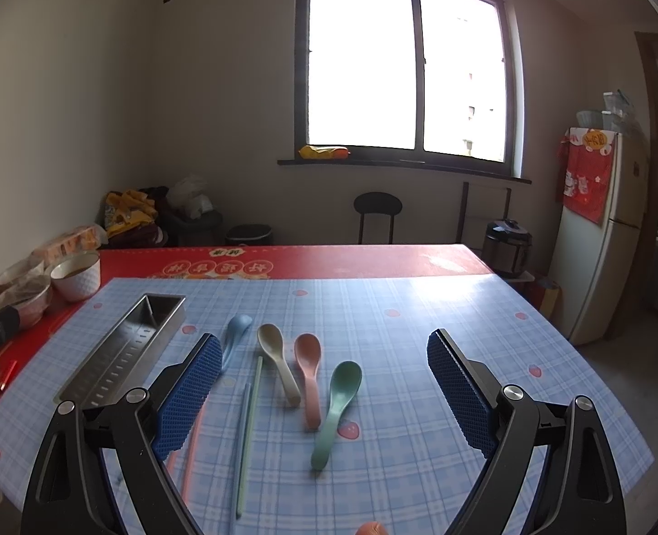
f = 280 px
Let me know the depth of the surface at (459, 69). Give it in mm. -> 1280 mm
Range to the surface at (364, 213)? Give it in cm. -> 140.4 cm
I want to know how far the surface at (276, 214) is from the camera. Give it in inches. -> 56.8 in
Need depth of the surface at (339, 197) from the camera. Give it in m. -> 1.433 m
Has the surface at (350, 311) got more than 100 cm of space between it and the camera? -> no
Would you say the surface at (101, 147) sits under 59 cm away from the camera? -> no
